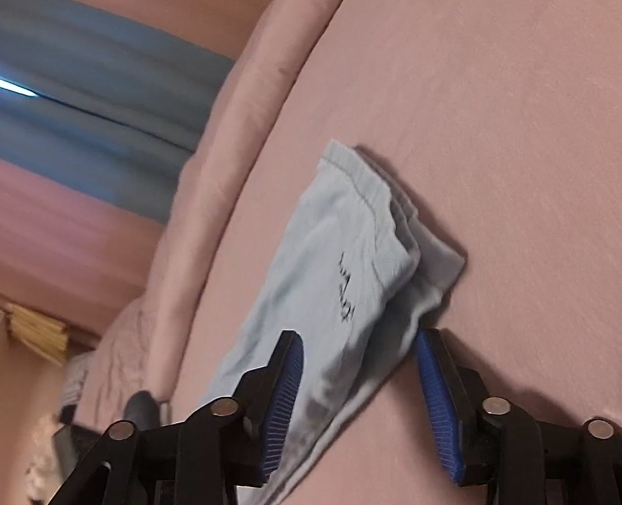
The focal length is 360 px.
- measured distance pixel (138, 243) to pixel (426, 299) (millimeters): 1492
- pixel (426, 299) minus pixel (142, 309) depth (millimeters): -1182
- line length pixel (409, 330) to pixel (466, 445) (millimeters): 55
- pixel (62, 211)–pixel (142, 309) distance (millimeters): 573
